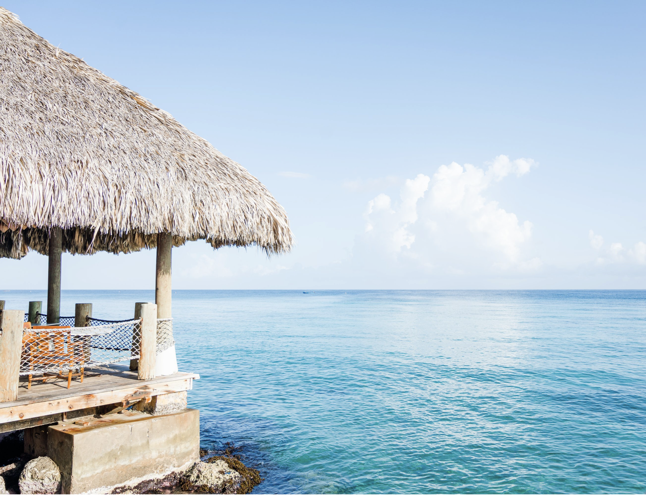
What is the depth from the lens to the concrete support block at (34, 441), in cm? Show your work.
Edges: (36, 426), (35, 457)
Real size across the view ≈ 33.4 cm
Apparent size = √((36 − 35)² + (457 − 426)²) = 31 px
Focal length ≈ 440 px
Distance = focal length × real size / apparent size = 440 × 33.4 / 31 = 474.1 cm
